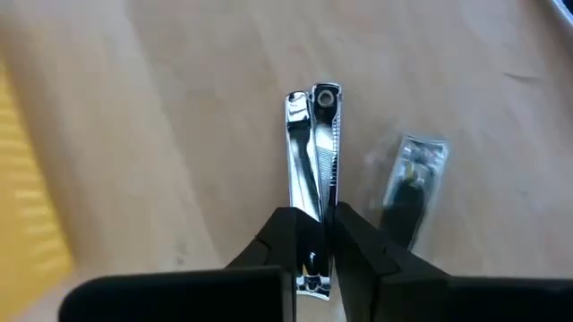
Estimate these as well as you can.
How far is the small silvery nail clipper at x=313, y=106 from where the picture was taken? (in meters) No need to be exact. 0.09 meters
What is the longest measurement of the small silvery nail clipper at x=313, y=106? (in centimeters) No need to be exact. 6 centimeters
